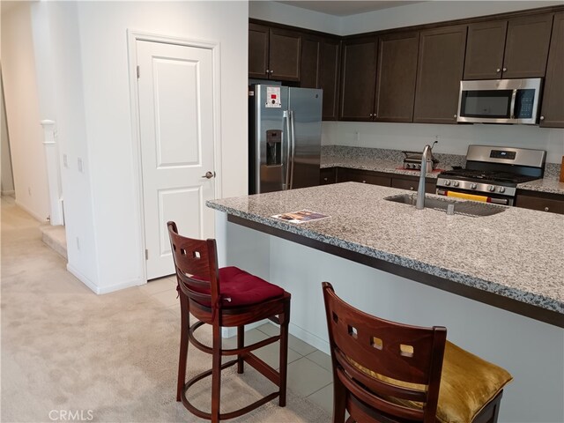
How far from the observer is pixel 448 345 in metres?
1.51

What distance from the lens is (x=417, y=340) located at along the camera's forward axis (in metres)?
1.10

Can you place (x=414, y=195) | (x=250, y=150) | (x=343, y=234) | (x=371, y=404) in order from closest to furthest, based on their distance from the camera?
(x=371, y=404) < (x=343, y=234) < (x=414, y=195) < (x=250, y=150)

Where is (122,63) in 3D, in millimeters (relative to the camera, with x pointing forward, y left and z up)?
(3352, 1228, 1140)

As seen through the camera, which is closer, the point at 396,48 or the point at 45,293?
the point at 45,293

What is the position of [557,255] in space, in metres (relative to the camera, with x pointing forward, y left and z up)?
(1.61, -1.01, -0.16)

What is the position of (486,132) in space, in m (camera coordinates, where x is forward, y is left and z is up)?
(4.39, -2.06, 0.79)

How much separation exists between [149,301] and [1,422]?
1.41 m

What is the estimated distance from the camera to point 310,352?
2.70 meters

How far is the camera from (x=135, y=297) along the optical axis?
11.5 feet

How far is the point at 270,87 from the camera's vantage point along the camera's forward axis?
13.6 ft

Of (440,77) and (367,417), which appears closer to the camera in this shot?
(367,417)

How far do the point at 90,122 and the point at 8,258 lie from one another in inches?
78.6

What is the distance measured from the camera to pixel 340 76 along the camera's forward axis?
5.22m

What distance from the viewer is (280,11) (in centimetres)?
488

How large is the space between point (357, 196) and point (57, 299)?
2464mm

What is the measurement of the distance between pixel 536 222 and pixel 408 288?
69 centimetres

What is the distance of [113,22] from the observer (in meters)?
3.26

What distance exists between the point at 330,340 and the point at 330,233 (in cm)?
56

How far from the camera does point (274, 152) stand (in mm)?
4324

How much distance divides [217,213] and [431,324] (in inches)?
53.8

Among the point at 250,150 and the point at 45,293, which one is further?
the point at 250,150

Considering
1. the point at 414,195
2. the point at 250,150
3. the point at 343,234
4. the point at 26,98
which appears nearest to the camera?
the point at 343,234
